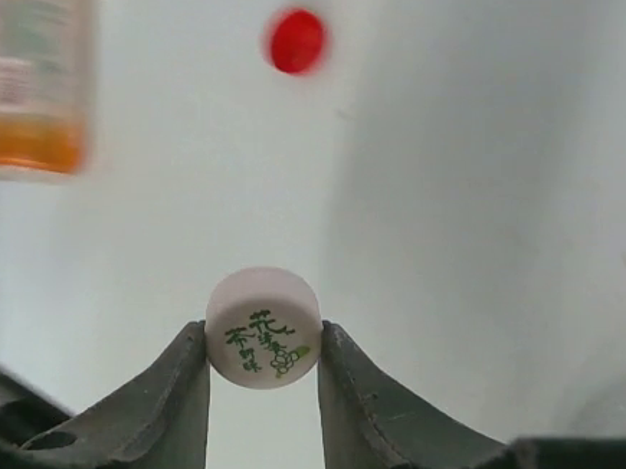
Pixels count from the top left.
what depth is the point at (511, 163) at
25.4 cm.
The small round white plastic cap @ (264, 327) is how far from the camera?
13.4 cm.
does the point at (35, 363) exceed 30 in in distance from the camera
Nope.
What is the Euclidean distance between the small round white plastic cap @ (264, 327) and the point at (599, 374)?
17.1 cm.
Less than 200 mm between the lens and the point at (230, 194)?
Nope.
